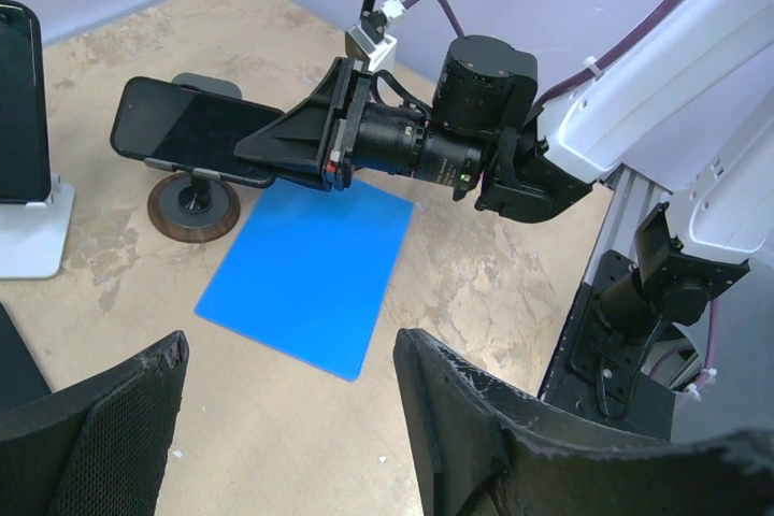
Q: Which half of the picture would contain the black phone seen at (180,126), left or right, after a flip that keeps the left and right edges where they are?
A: left
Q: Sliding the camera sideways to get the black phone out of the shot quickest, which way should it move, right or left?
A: right
